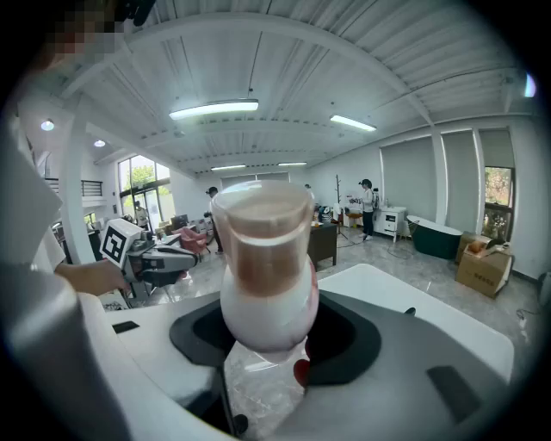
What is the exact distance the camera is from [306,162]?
524.2 centimetres

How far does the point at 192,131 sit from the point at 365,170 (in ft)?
15.86

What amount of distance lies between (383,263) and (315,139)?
3.64 meters

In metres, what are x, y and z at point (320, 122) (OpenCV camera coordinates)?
(0.994, -2.258, 2.454)

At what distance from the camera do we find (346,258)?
239.6 centimetres

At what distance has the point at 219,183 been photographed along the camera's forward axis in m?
5.47

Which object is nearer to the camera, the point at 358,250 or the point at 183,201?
the point at 358,250

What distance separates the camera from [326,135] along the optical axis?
8.981 ft

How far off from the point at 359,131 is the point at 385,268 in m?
3.45

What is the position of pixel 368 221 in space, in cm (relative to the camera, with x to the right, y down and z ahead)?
(247.5, -0.8, 311.8)

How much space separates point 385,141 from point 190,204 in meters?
7.56

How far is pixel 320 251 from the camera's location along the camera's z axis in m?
2.06

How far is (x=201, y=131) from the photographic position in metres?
2.01

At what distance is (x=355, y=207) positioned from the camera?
3.82 meters

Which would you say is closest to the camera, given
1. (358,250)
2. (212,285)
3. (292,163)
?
(212,285)

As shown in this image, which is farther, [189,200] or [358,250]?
[189,200]

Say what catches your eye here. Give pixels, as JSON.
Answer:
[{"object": "bottle", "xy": [263, 276]}]

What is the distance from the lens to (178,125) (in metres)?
1.71
